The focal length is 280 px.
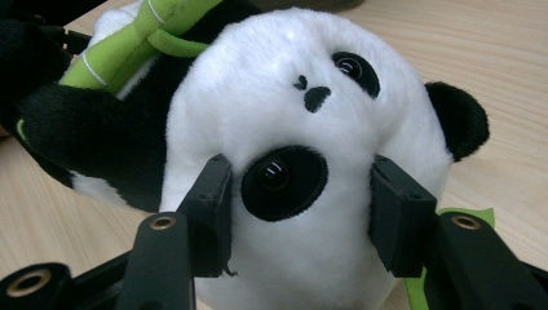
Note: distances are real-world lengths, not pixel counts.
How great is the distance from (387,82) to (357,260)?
5.8 cm

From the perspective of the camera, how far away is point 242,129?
0.079 m

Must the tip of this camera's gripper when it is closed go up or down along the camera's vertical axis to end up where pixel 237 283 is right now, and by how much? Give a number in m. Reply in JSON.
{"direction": "down", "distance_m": 0.033}

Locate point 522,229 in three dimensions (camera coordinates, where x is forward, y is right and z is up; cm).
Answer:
(14.4, 12.9, -3.8)

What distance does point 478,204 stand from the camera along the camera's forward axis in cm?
15.5

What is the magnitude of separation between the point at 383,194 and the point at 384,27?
0.237 metres

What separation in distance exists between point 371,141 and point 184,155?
58mm

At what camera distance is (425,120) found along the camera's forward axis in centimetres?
9.8

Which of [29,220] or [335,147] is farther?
[29,220]

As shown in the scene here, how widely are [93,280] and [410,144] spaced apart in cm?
9.6

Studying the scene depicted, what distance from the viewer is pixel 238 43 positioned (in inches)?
3.25

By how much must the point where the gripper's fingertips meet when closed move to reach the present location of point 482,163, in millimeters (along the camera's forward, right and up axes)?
(56, 117, 1)

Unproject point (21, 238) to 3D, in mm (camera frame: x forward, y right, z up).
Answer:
(200, -181, -60)

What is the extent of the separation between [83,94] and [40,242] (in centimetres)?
15.3

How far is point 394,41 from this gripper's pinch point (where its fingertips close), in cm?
19.7

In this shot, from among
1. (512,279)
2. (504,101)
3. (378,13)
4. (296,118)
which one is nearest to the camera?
(512,279)

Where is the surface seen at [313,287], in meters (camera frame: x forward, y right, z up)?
(0.083, 0.012, -0.039)

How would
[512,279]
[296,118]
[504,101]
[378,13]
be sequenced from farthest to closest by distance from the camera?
[378,13] > [504,101] > [296,118] > [512,279]

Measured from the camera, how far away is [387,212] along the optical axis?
0.238 feet

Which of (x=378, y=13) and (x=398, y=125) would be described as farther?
(x=378, y=13)

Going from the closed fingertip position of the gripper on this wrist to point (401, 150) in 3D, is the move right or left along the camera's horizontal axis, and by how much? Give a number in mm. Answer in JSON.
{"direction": "right", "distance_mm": 34}

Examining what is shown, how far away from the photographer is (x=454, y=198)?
16.0 centimetres

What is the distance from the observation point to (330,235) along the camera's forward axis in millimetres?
82

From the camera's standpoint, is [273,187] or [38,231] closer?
[273,187]

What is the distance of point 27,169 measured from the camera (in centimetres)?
24.2

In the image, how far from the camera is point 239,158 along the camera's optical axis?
82mm

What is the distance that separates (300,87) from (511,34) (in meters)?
0.246
